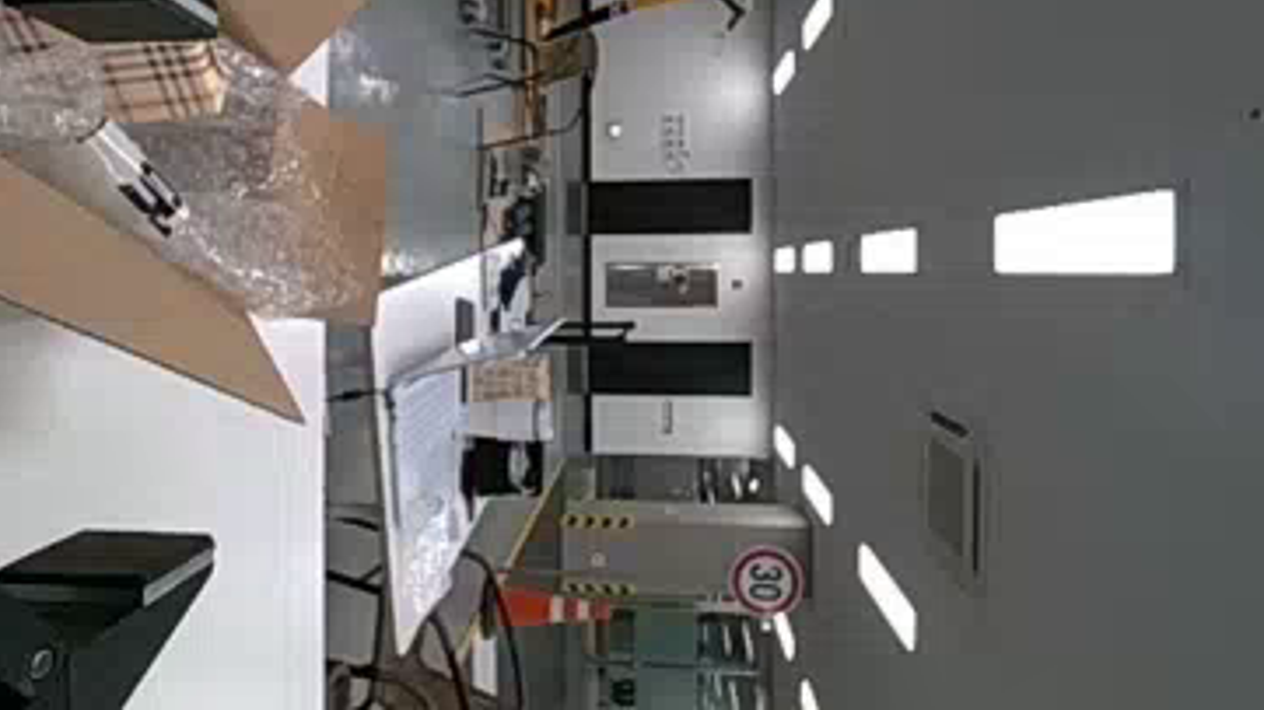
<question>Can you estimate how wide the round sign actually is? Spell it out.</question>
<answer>forty-four centimetres</answer>
